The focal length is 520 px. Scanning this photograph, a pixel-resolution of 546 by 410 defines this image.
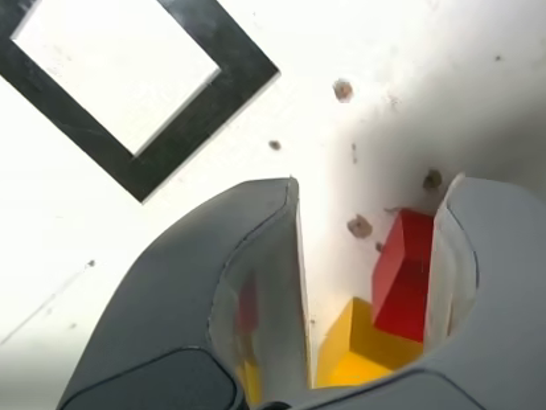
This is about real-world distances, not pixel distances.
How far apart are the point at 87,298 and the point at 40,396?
106mm

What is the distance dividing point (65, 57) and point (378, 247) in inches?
6.50

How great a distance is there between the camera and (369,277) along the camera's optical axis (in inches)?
10.01

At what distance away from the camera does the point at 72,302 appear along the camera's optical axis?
300mm

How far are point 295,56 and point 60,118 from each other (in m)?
0.114

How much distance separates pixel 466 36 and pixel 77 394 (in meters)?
0.184

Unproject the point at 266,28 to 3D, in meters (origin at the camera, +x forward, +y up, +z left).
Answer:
(0.209, 0.070, 0.002)

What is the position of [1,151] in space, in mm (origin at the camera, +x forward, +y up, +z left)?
(259, 26, 133)

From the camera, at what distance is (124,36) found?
8.68 inches

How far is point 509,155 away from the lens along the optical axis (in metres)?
0.213

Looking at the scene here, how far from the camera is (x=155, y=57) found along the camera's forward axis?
0.729 feet

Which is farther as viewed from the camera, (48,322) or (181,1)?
(48,322)

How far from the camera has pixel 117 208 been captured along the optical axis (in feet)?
0.862

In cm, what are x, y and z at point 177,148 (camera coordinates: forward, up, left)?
(24.1, 2.6, 4.4)

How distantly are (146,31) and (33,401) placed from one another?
0.271 m

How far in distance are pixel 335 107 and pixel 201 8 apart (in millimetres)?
66

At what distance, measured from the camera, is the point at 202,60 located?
0.219 meters

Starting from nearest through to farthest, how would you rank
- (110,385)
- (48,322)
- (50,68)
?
(110,385) → (50,68) → (48,322)

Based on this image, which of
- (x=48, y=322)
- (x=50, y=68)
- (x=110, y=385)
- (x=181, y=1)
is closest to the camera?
(x=110, y=385)

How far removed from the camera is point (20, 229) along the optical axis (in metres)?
0.280

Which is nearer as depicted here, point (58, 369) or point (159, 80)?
point (159, 80)

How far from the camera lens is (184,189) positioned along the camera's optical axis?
0.250 metres
